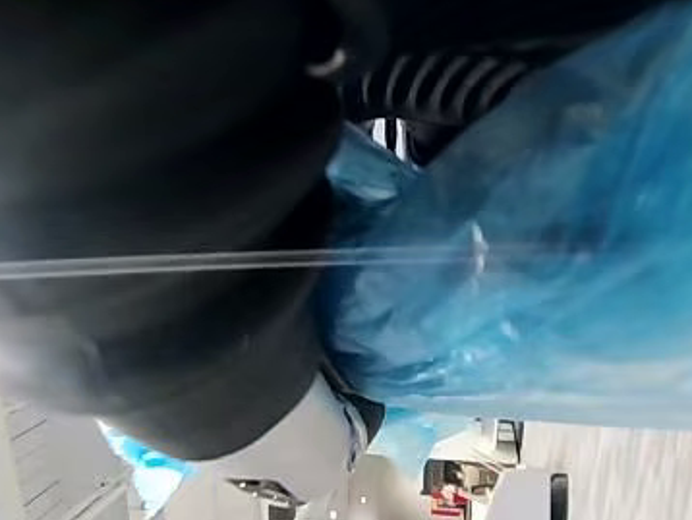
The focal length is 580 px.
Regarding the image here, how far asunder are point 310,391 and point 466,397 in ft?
0.071

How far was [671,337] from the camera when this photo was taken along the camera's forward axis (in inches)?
2.73

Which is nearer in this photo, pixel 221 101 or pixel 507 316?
pixel 221 101

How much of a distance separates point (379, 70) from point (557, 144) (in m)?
0.021

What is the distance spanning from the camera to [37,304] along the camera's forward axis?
0.060m

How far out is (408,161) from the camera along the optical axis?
7.6 centimetres

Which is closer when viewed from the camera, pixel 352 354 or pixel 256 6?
pixel 256 6

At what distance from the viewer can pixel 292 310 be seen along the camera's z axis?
65 mm

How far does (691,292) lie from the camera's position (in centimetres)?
6.6

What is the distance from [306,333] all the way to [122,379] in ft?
0.067

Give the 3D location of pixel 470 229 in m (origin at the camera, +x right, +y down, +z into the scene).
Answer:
(0.015, -0.004, 0.071)

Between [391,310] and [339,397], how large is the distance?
0.056 feet

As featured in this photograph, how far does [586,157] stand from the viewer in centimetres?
6.5

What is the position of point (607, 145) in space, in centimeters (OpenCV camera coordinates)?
(2.9, -1.2, 6.4)

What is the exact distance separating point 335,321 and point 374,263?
10 millimetres

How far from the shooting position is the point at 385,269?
7.3 centimetres

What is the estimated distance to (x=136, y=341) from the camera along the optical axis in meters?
0.060

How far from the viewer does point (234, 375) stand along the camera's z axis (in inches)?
2.59

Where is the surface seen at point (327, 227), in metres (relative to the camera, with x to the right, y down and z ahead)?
(-0.002, -0.004, 0.071)
